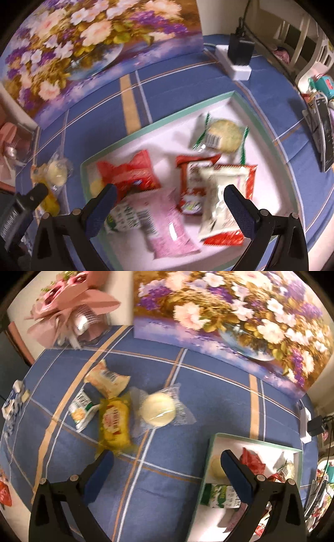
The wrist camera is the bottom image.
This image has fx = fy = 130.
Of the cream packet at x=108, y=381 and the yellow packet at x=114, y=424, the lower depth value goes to the yellow packet.
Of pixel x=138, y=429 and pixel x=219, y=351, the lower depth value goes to pixel x=138, y=429.
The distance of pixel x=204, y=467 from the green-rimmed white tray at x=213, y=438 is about 5.5 centimeters.
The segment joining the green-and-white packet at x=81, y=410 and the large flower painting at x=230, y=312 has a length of 37.4 centimeters.
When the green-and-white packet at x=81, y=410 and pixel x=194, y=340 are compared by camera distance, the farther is pixel x=194, y=340.
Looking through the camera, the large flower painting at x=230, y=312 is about 19.3 centimeters away.
